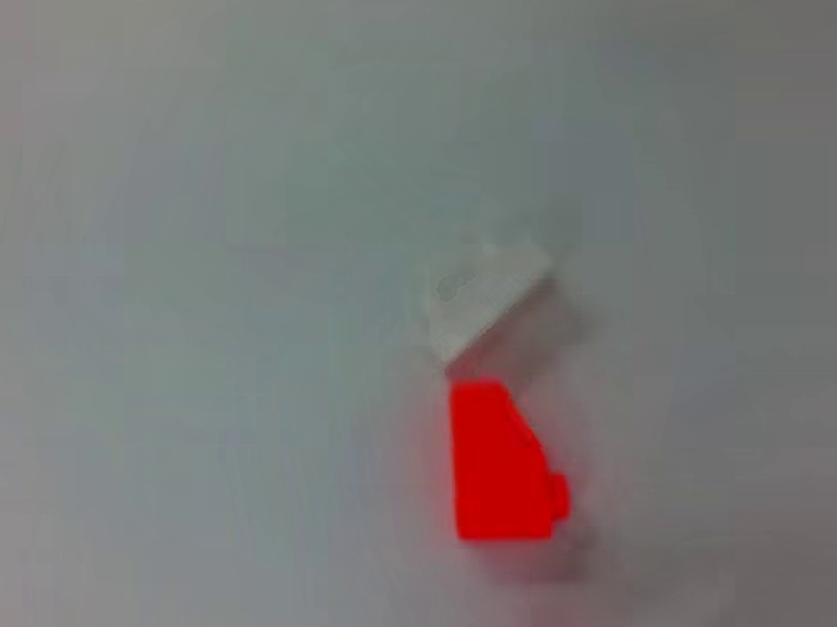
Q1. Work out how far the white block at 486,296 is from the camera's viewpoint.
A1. 0.211 m

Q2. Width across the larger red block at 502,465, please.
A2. 0.020 m

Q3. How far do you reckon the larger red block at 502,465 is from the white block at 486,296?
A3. 0.037 m

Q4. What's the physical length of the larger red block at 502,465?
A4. 0.032 m

